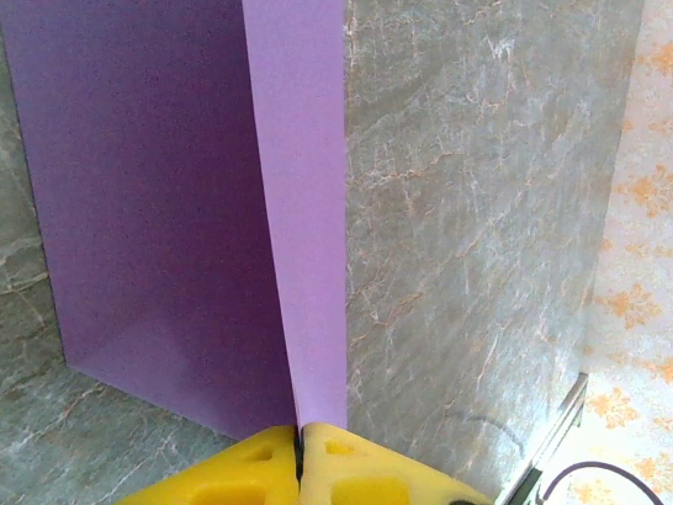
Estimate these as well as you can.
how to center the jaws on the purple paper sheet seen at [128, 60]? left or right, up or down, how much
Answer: left: 28 mm / up: 69 mm
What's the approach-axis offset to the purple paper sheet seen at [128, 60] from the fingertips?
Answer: 10 mm
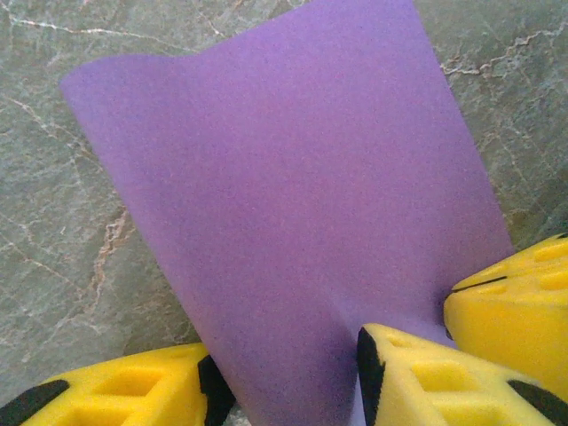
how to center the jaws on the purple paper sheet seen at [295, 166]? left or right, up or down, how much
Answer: right: 2 mm / up: 45 mm
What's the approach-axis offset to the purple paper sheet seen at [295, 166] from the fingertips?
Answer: 14 mm
